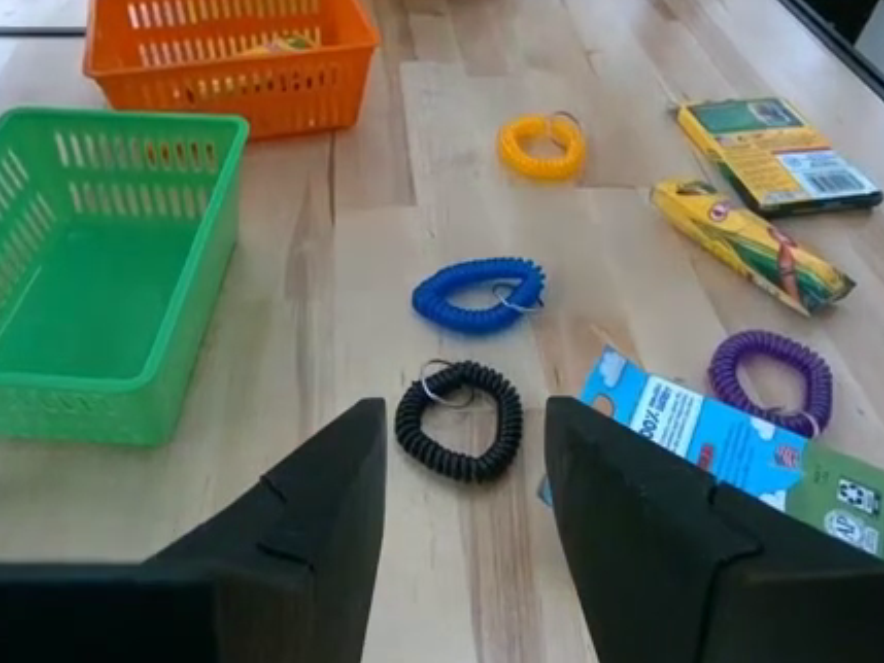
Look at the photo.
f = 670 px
Still short of the green-and-blue printed box seen at (819, 484) after the jaws advance 0.04 m straight ahead?
Options: No | Yes

Yes

How far ahead along the tool axis is the green tray seen at (17, 328) from the TCP?
Options: 0.034 m | 0.167 m | 0.057 m | 0.098 m

0.167 m

Is the green tray seen at (17, 328) located on the left relative to the gripper in this image?
Options: Yes | No

Yes

